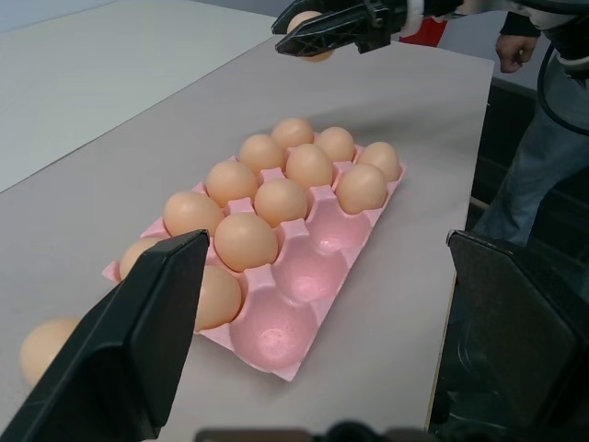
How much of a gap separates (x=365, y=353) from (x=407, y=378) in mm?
26

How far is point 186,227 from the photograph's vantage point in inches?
9.42

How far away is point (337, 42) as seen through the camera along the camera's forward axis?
0.304 meters

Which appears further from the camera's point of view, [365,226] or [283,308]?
[365,226]

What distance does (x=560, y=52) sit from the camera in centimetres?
30.1

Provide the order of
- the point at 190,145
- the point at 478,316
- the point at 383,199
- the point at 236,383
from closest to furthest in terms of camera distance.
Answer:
1. the point at 478,316
2. the point at 236,383
3. the point at 383,199
4. the point at 190,145

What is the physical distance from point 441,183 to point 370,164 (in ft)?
0.299

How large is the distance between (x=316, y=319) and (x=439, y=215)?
15.9cm

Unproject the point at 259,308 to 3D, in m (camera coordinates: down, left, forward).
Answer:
(0.051, 0.021, 0.215)

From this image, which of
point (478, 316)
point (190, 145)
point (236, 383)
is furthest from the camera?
point (190, 145)

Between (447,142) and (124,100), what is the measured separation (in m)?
0.371

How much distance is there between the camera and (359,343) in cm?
21.5

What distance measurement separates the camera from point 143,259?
0.077m

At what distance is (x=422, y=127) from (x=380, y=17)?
16.1 centimetres

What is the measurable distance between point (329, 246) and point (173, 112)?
26.0 cm

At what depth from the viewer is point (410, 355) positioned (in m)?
0.210

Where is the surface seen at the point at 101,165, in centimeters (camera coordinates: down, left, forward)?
(-5.3, 17.8, 33.2)

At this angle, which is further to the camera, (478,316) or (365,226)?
(365,226)

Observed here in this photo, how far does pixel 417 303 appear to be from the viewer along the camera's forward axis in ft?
0.780

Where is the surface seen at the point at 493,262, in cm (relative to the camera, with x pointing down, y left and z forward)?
(0.9, -4.5, 8.2)

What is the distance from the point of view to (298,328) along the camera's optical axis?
0.698ft

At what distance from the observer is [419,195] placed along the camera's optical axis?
0.325m

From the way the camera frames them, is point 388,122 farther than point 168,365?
Yes
